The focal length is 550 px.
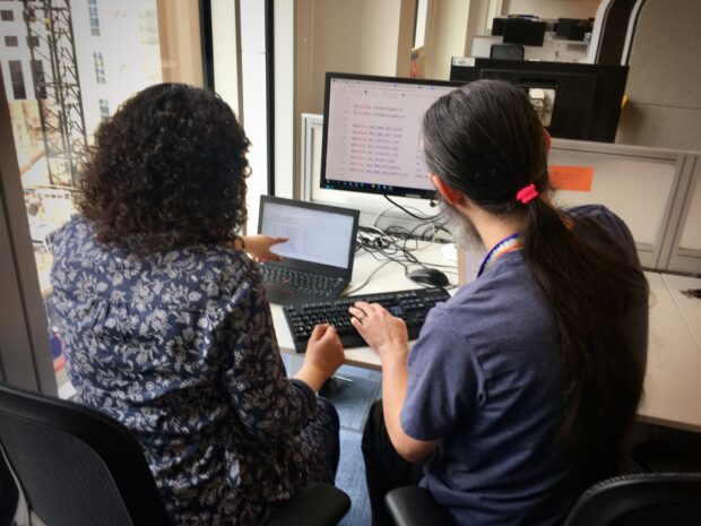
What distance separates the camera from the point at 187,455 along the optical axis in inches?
34.8

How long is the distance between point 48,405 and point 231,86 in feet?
5.66

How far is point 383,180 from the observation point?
1674 millimetres

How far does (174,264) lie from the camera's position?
83 cm

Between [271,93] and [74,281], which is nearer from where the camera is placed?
[74,281]

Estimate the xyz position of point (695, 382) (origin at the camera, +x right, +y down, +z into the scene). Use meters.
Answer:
(0.73, 0.25, 1.16)

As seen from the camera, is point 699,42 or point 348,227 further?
point 699,42

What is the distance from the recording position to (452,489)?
0.96 m

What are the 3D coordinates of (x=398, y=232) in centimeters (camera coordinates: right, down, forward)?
(17, -11, 190)

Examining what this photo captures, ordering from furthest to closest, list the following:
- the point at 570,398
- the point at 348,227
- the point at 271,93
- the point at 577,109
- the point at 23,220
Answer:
1. the point at 271,93
2. the point at 577,109
3. the point at 348,227
4. the point at 23,220
5. the point at 570,398

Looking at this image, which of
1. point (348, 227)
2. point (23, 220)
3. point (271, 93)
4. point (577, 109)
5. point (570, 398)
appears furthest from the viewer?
point (271, 93)

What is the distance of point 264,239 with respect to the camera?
1485 millimetres

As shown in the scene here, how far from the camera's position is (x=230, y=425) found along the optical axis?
0.93m

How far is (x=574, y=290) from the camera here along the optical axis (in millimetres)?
790

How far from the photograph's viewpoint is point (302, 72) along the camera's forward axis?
2330mm

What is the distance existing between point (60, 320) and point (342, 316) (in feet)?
1.95

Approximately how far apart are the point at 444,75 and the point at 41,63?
540 cm

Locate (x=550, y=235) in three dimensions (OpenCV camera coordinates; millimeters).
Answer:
(303, -41, 831)

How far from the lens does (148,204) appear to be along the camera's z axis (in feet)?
2.80

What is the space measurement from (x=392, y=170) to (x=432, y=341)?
913mm

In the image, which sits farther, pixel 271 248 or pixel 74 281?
pixel 271 248

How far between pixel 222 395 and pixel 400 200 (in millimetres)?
1192

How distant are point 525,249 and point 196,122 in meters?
0.54
